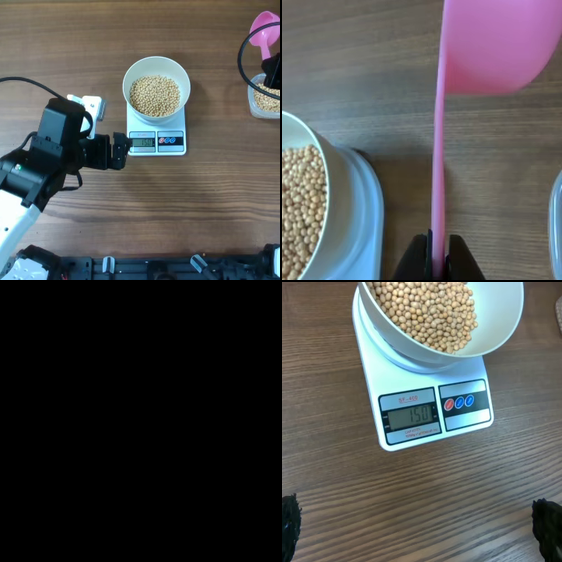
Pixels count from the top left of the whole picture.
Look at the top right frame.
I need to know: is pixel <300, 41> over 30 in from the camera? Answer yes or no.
no

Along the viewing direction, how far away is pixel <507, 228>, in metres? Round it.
0.31 m

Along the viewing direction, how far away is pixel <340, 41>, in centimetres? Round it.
45 cm

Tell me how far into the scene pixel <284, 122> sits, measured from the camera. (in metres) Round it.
0.33 m

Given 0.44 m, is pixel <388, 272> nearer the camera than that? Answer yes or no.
yes

